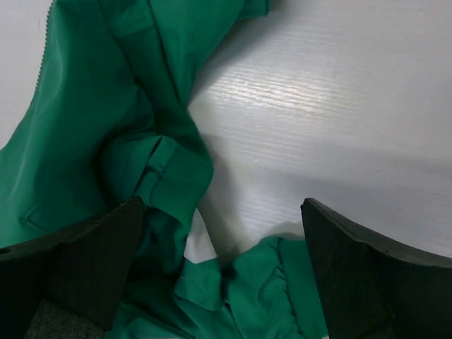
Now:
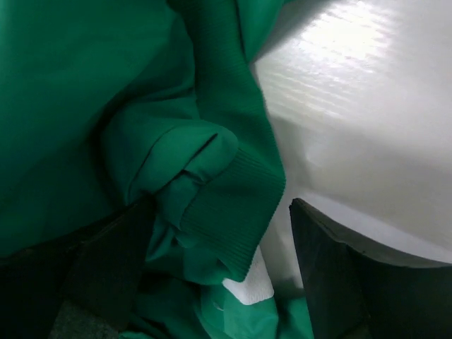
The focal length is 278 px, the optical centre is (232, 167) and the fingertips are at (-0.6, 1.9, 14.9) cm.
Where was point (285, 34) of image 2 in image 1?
[200, 88]
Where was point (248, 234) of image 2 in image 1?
[190, 200]
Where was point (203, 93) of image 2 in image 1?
[161, 130]
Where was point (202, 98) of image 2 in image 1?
[160, 132]
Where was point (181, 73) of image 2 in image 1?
[145, 119]
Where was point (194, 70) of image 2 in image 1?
[153, 117]
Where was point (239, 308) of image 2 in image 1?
[193, 272]
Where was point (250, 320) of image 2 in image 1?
[203, 281]
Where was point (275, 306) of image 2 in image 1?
[218, 267]
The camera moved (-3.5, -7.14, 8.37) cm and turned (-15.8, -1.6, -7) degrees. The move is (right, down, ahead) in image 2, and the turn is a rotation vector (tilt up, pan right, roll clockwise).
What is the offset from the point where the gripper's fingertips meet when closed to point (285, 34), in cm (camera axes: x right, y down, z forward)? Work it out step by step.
In image 1: (200, 88)
Lens distortion: small
Corrected for the turn = (200, 88) rotated by (15.8, 1.6, 7) degrees = (220, -7)
Disparity in x = 220 - 285 = -65 px
Pixels from centre = 220 - 232 = -12 px
Depth = (focal length * move right - pixels from centre * move ahead) / disparity = (278 * (-3.5) - (-12) * 8.37) / (-65) = (-973 - (-100.44)) / (-65) = -872.56 / (-65) = 13.4 cm
Right of the camera = (x - centre x) * depth / focal length = (285 - 232) * 13.4 / 278 = 2.6 cm
Down from the camera = (y - centre y) * depth / focal length = (34 - 167) * 13.4 / 278 = -6.4 cm
Offset = (right, down, depth) - fingertips = (2.6, -6.4, 13.4) - (-0.6, 1.9, 14.9) = (3.2, -8.3, -1.5) cm
Between the fingers? no
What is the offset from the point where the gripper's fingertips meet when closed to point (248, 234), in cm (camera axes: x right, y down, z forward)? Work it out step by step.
In image 1: (190, 200)
Lens distortion: small
Corrected for the turn = (190, 200) rotated by (15.8, 1.6, 7) degrees = (199, 118)
Disparity in y = 118 - 234 = -116 px
Pixels from centre = 118 - 167 = -49 px
Depth = (focal length * move down - pixels from centre * move ahead) / disparity = (278 * (-7.14) - (-49) * 8.37) / (-116) = (-1984.92 - (-410.13)) / (-116) = -1574.79 / (-116) = 13.6 cm
Right of the camera = (x - centre x) * depth / focal length = (248 - 232) * 13.6 / 278 = 0.8 cm
Down from the camera = (y - centre y) * depth / focal length = (234 - 167) * 13.6 / 278 = 3.3 cm
Offset = (right, down, depth) - fingertips = (0.8, 3.3, 13.6) - (-0.6, 1.9, 14.9) = (1.4, 1.4, -1.3) cm
Between the fingers? yes
